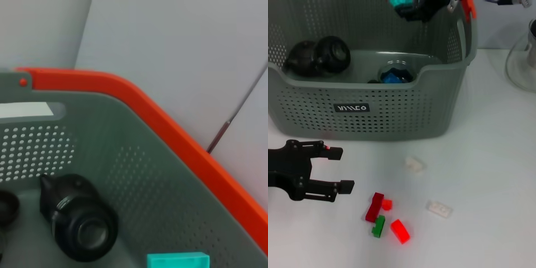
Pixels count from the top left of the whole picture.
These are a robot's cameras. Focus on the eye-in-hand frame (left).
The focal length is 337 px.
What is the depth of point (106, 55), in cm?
59.7
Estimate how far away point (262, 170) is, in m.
0.325
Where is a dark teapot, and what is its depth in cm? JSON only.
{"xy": [77, 218], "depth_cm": 38.4}
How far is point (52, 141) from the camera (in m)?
0.425
